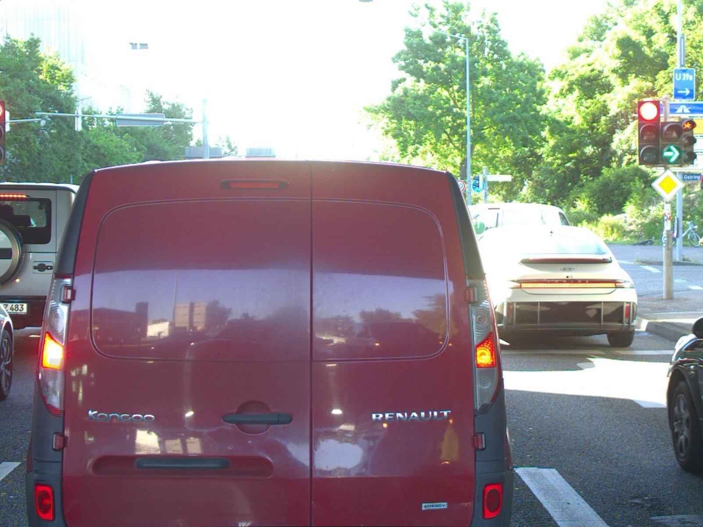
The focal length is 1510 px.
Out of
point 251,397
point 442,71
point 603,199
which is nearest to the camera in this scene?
point 251,397

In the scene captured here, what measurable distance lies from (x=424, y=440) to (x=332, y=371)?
1.31ft

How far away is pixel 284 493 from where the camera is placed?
5055 millimetres

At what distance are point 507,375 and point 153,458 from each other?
1253 millimetres

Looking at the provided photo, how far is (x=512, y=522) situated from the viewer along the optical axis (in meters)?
5.08

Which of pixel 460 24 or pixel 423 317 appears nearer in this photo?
pixel 423 317

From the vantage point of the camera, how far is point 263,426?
200 inches

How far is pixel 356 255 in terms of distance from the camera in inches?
202

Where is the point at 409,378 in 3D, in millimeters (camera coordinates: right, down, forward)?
(196, 387, 5097)

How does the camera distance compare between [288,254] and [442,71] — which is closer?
[288,254]

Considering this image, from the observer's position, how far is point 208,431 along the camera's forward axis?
16.6ft

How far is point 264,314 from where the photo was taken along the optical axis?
5080mm

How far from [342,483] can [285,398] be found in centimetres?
34

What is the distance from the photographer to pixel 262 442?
16.6ft

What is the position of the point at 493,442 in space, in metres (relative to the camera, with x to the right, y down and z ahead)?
(0.48, 0.61, 5.16)

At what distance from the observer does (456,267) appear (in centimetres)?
513

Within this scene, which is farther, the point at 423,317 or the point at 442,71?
the point at 442,71

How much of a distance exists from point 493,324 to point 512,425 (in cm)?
35

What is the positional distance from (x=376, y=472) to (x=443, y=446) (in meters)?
0.25

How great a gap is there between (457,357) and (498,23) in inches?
2676

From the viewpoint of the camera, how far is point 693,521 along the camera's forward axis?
7976mm

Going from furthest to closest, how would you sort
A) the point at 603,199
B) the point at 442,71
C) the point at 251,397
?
the point at 603,199
the point at 442,71
the point at 251,397

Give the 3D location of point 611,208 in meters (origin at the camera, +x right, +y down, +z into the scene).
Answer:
(13.63, -2.84, 78.93)
